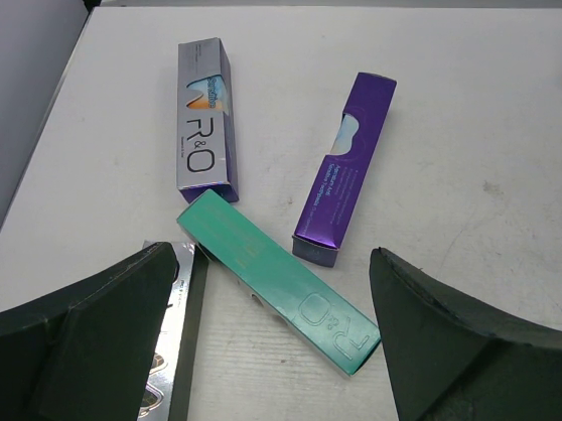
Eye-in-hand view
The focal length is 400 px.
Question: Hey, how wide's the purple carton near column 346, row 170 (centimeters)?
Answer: Approx. 3.8 centimeters

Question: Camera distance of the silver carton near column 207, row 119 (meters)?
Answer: Approx. 0.385 meters

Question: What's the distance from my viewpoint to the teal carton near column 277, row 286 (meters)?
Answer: Approx. 0.301 meters

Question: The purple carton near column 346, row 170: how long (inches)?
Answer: Approx. 7.5 inches

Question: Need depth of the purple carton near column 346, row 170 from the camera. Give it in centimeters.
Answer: Approx. 34.2 centimeters

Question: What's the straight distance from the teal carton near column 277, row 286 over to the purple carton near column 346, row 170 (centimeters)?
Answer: Approx. 11.7 centimeters

